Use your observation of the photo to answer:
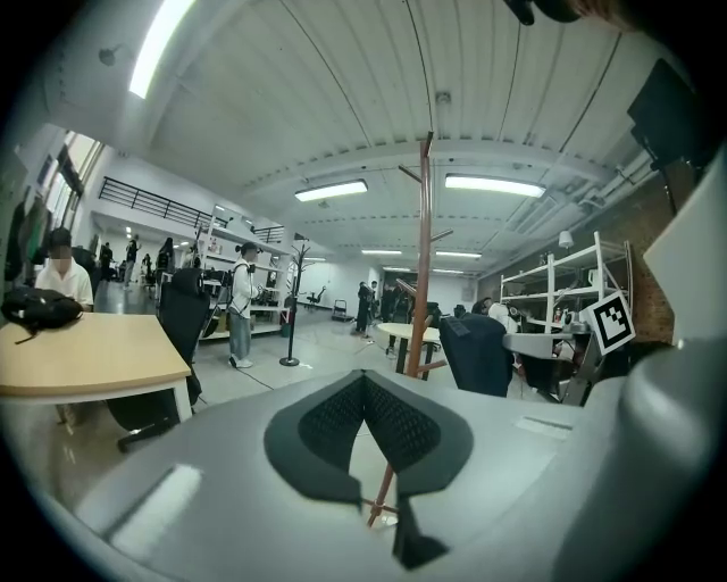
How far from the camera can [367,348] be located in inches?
138.94

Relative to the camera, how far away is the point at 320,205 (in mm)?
2662

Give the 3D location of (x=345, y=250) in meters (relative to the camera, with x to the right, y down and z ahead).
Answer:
(-0.522, -1.242, 5.404)

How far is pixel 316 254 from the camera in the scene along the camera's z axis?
18.377 feet

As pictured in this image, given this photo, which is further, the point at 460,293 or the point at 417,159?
the point at 460,293

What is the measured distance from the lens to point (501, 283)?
3.535m

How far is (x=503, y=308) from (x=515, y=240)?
2230mm

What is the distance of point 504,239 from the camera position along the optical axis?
3.437 m

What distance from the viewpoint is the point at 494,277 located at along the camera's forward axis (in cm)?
491.3

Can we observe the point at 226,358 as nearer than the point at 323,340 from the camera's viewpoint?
Yes

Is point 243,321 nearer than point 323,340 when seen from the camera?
Yes

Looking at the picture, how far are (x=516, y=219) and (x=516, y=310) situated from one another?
5.734 feet

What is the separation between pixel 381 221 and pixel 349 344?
9.360 feet

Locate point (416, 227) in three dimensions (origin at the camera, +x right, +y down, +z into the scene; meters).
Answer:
(1.297, -1.477, 3.892)

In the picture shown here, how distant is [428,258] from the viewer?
1.570 feet

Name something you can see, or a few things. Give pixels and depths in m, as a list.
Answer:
- rack (423,262): 0.471 m

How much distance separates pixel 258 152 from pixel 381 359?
382.7 cm

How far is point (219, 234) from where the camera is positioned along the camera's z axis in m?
2.320
